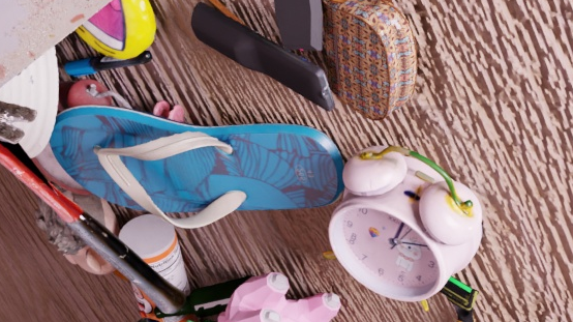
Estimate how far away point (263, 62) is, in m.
0.728
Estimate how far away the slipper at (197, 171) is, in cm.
85.1
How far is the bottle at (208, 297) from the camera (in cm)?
101.6
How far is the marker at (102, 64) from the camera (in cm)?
90.4
